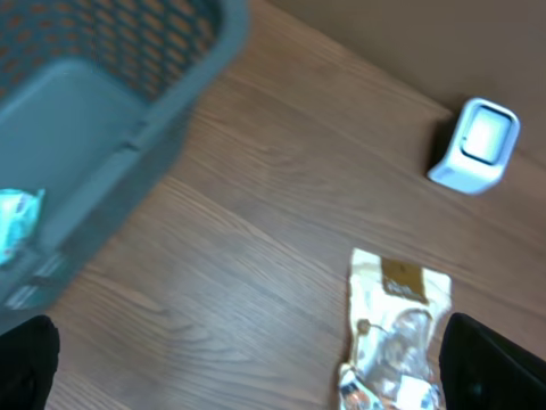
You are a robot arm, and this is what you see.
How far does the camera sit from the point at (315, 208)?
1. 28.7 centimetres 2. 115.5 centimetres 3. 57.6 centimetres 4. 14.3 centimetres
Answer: 3. 57.6 centimetres
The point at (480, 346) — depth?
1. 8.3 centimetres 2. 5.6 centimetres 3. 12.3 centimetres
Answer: 1. 8.3 centimetres
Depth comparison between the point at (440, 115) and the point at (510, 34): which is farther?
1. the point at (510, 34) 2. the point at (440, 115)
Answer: 2. the point at (440, 115)
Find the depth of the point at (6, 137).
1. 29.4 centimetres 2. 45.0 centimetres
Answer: 2. 45.0 centimetres
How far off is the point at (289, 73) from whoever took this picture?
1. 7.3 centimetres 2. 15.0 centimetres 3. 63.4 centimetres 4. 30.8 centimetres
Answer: 3. 63.4 centimetres
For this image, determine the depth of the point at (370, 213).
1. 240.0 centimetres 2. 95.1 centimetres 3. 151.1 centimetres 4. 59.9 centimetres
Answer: 4. 59.9 centimetres
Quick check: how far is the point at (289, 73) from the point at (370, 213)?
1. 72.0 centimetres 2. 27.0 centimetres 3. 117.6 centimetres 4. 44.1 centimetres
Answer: 2. 27.0 centimetres
